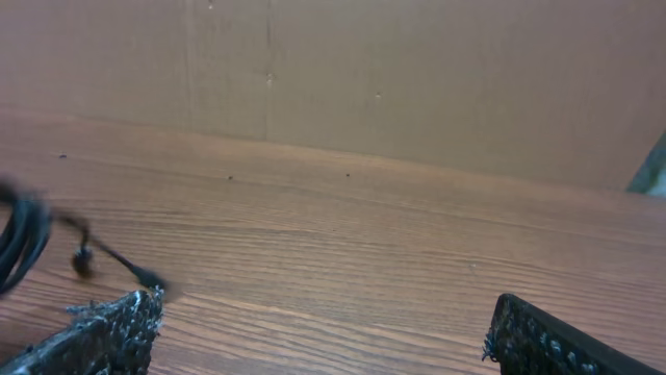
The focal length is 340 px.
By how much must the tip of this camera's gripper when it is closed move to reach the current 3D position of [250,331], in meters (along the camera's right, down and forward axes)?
(-0.068, 0.089, 0.192)

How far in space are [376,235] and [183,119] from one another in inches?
17.72

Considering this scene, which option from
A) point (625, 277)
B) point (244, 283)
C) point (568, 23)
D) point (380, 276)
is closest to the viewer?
point (244, 283)

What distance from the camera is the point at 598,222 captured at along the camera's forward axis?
1.648ft

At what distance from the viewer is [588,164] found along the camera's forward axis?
1.952ft

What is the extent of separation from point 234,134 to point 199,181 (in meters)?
0.183

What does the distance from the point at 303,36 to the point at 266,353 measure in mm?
475

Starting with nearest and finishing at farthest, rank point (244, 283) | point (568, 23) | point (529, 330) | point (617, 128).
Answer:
point (529, 330), point (244, 283), point (568, 23), point (617, 128)

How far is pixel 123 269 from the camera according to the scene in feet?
1.093

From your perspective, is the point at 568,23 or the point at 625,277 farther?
the point at 568,23

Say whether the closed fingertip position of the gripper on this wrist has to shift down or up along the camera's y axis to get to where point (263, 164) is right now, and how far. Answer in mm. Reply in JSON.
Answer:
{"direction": "up", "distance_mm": 71}

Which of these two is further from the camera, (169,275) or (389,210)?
(389,210)

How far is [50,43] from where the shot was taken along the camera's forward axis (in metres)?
0.611

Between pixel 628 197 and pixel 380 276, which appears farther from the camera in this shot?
pixel 628 197

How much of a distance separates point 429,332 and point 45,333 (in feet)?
1.047

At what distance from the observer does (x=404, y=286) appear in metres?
0.350

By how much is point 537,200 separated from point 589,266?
6.10 inches

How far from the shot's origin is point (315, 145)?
25.20 inches

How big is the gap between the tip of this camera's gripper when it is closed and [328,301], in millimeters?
241

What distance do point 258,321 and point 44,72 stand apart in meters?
0.678

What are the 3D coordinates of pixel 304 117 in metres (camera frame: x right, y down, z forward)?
(-0.047, -0.125, 0.618)

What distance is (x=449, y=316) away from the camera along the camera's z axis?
1.054 ft

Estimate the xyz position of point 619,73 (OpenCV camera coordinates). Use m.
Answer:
(0.453, -0.176, 0.524)

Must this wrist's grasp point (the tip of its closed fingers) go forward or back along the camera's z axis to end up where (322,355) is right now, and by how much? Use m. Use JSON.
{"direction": "forward", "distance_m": 0.180}

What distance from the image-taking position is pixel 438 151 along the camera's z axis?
0.618 metres

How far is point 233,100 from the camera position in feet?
2.033

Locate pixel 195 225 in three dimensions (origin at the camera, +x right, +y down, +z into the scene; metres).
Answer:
(-0.162, 0.047, 0.404)
